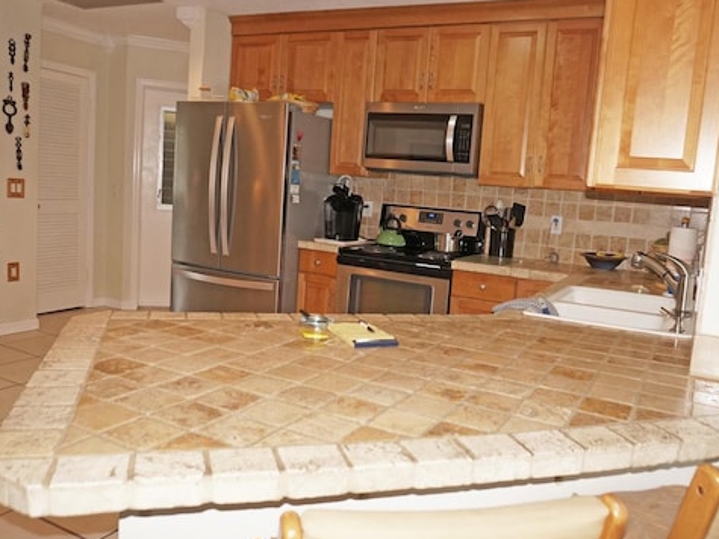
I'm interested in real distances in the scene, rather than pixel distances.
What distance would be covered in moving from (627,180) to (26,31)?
4.60m

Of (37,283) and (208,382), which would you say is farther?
(37,283)

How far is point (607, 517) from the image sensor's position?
74 centimetres

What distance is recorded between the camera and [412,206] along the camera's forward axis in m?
4.23

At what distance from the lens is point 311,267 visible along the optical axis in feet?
13.1

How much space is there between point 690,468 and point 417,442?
77 centimetres

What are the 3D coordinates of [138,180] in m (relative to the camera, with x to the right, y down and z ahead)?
(-2.04, -0.82, 5.80)

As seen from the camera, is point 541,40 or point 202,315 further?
point 541,40

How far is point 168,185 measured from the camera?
5.93m

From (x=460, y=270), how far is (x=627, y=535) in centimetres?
239

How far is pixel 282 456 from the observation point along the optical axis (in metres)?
0.90

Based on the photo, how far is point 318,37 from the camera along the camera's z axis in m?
4.13

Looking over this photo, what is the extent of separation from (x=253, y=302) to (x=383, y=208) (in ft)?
3.62

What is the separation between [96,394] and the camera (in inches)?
43.7

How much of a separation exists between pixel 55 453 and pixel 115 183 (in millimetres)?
5396

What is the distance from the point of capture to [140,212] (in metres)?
5.86

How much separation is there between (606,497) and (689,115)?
116cm

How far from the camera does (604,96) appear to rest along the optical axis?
5.37 feet

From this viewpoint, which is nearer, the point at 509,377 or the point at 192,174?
the point at 509,377

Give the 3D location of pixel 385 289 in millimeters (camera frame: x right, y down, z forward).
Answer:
(153, 120, 3672)

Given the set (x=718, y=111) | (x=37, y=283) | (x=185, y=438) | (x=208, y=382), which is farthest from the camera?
(x=37, y=283)

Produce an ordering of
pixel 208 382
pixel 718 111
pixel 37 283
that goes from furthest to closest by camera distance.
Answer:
pixel 37 283
pixel 718 111
pixel 208 382

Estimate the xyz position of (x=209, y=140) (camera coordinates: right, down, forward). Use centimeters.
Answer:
(-97, -84, 408)
